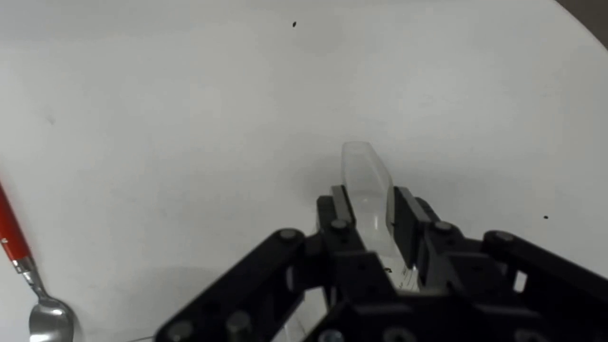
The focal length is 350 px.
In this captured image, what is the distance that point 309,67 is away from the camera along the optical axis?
26.8 centimetres

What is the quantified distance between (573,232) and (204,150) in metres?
0.336

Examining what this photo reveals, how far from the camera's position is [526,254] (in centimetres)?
11.1

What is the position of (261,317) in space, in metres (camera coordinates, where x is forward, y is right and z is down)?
(0.099, -0.012, 0.042)

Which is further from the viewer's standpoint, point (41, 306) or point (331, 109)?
point (41, 306)

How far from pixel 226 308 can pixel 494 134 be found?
10.82 inches

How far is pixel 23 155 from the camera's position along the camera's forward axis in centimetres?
27.6

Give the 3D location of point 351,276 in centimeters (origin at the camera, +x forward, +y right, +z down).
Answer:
(9.4, 1.3, 2.9)

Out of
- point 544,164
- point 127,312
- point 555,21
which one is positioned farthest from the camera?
point 127,312

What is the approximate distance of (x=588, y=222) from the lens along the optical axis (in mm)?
315

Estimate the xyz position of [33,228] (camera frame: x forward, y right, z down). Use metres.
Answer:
(0.296, -0.229, 0.049)

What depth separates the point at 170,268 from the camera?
31.5cm

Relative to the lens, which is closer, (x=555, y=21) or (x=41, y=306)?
(x=555, y=21)

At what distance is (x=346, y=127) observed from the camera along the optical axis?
0.282 m

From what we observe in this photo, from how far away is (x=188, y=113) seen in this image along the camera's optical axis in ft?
0.900

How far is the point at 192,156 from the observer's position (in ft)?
0.935

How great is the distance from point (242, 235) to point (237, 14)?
180 millimetres

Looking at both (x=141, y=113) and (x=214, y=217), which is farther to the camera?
(x=214, y=217)

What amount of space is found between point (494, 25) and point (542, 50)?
45 mm

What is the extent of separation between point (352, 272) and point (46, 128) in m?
0.283

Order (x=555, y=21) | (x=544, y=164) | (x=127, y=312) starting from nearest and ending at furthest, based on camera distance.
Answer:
(x=555, y=21), (x=544, y=164), (x=127, y=312)

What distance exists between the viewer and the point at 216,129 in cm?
27.9

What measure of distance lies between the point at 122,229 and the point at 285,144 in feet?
0.523
